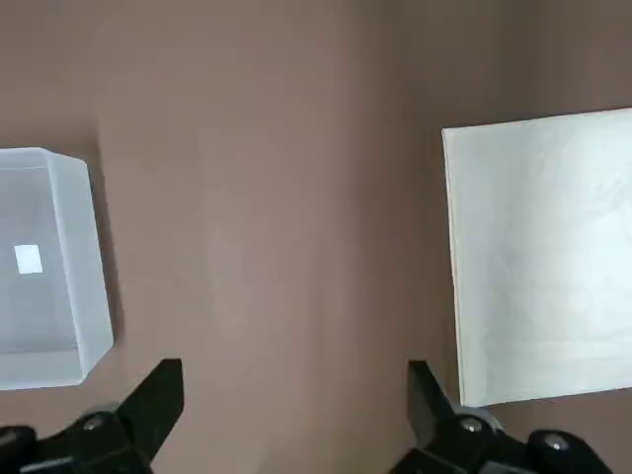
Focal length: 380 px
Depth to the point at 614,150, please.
Approximately 0.593 metres
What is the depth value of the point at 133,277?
Approximately 0.608 metres
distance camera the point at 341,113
Approximately 0.580 metres
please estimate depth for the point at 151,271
Approximately 0.607 metres
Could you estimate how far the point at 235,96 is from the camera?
Approximately 0.571 metres
